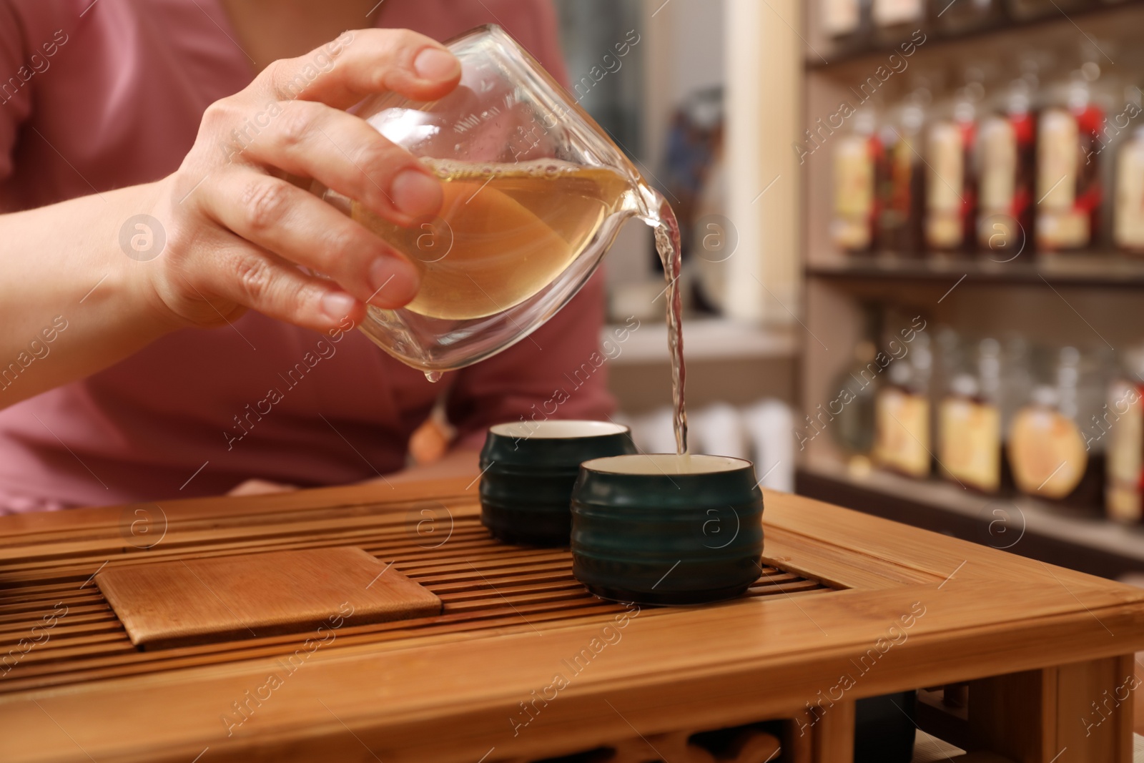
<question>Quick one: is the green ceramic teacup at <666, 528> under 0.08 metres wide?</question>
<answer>yep</answer>
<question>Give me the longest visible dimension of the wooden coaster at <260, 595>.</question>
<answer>~0.11 metres</answer>
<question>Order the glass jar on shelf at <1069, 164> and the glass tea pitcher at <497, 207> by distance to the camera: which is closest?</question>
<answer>the glass tea pitcher</answer>
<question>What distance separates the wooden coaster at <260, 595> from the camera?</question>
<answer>~0.59 metres</answer>
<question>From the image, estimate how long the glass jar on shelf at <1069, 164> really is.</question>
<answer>~0.15 metres</answer>
